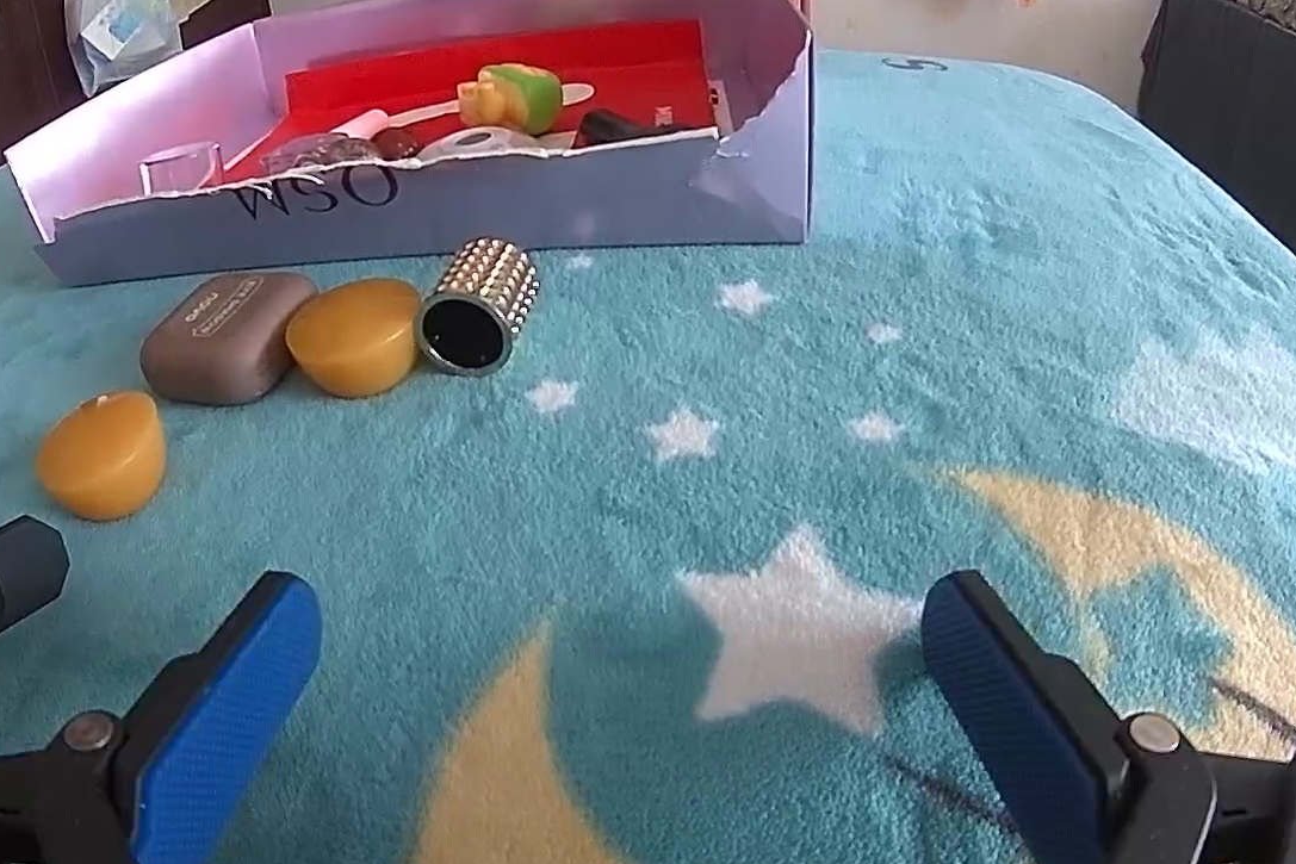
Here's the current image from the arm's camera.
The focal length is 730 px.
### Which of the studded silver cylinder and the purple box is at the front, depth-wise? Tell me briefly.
Should be the studded silver cylinder.

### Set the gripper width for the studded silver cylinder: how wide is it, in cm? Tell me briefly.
About 2.3 centimeters across.

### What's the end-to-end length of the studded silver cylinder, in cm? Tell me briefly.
Looks like 3.7 centimeters.

